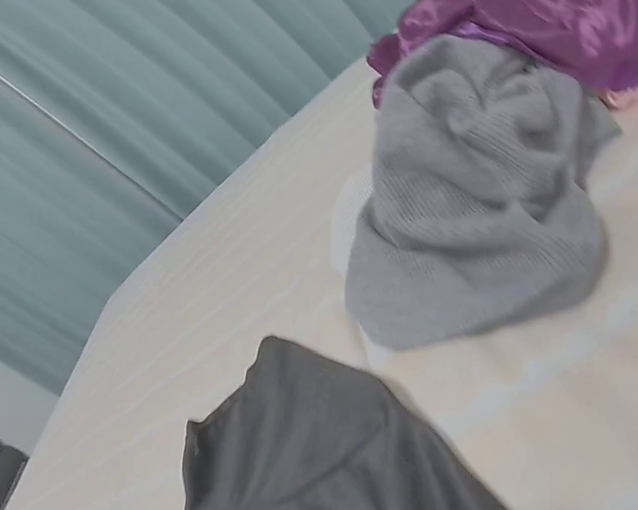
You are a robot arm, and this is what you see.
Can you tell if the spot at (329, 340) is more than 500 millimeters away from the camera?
No.
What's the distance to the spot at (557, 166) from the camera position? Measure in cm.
20.3 centimeters from the camera.
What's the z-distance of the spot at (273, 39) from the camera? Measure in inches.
Its depth is about 50.6 inches.
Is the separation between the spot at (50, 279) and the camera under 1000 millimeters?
No.
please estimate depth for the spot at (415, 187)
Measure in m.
Close to 0.228 meters.
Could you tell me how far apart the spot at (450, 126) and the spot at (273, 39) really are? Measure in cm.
It's about 127.6 centimeters.
